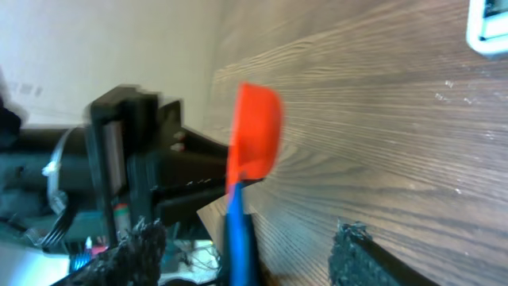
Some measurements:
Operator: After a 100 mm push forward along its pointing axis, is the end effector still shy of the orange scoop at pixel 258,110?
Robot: no
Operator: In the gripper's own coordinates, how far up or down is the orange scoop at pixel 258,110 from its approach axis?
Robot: 27 mm up
